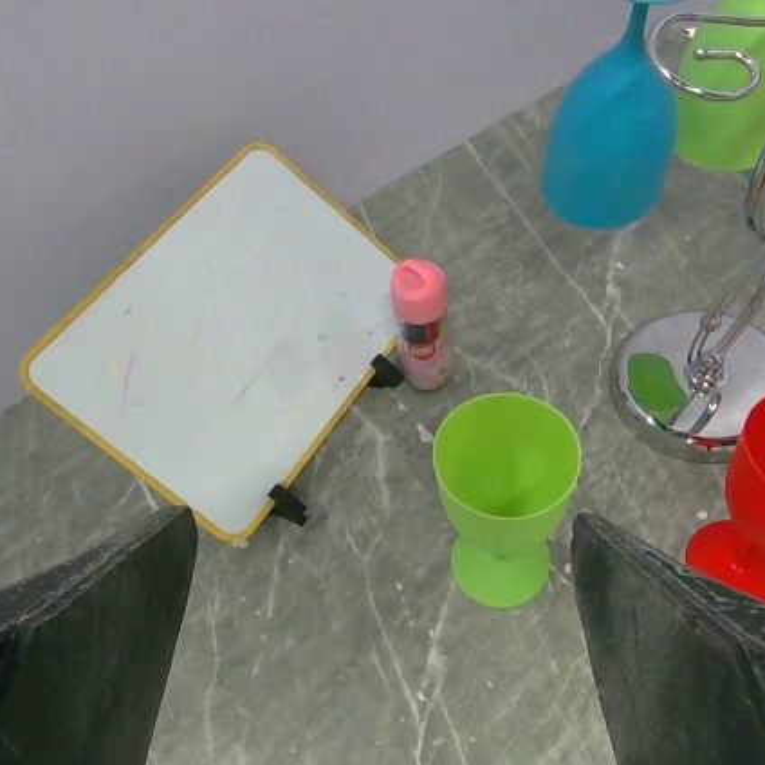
<question>how wide would u say the small pink bottle seen at (419, 280) is
In centimetres, please. Round it.</question>
<answer>Around 4 centimeters.</answer>
<question>how wide would u say the white board seen at (215, 359) is
In centimetres, please. Round it.</question>
<answer>Around 21 centimeters.</answer>
<question>Work out how far the white board seen at (215, 359) is from the small pink bottle seen at (419, 280). In centimetres, please. Round it.</question>
<answer>Around 18 centimeters.</answer>
